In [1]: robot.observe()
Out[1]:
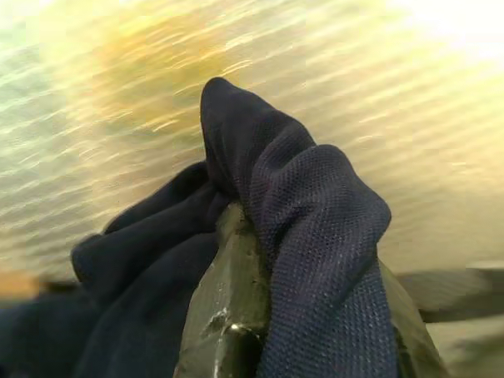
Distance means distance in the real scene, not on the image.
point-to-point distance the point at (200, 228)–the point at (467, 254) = 0.180 m
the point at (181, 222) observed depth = 0.112 m
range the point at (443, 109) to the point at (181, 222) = 0.127 m
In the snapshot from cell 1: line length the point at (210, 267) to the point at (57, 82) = 0.101 m
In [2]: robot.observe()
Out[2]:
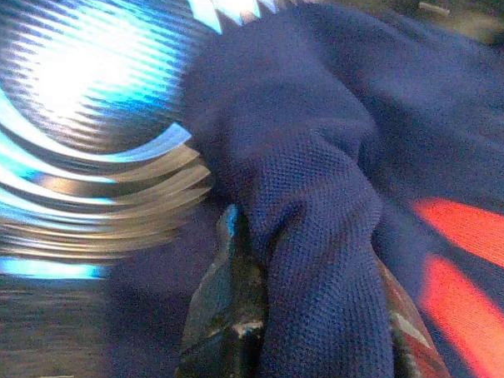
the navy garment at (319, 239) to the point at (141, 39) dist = 0.501 m
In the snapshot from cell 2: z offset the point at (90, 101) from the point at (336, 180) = 0.417 m
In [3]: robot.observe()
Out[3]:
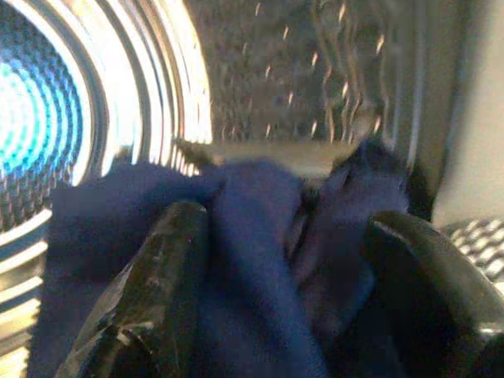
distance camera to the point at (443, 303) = 0.064 m
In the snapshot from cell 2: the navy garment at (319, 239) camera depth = 0.058 m
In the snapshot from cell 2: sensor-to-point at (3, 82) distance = 0.454 m
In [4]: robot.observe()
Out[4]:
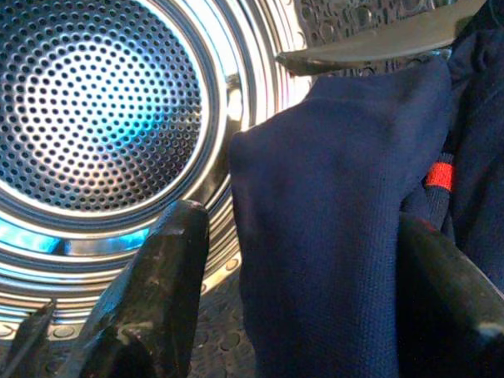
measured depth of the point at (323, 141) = 0.095 m
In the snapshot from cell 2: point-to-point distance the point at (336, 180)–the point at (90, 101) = 0.499 m
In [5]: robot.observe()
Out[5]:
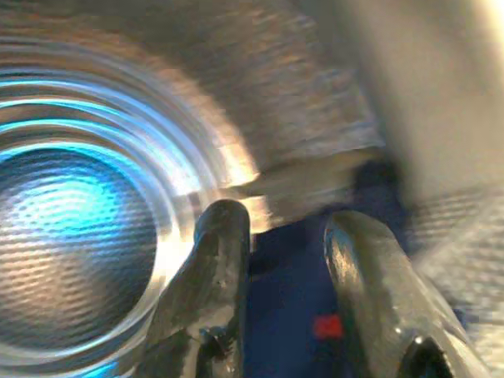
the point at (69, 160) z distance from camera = 0.503 m
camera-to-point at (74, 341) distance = 0.488 m
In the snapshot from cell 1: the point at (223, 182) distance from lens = 0.100 m
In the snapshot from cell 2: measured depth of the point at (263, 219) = 0.063 m
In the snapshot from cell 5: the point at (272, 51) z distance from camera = 0.421 m
